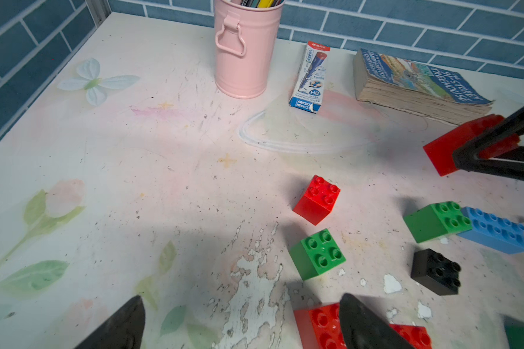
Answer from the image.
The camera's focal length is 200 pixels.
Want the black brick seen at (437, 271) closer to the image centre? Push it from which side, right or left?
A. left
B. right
B

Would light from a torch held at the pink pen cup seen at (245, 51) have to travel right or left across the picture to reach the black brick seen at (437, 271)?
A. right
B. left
A

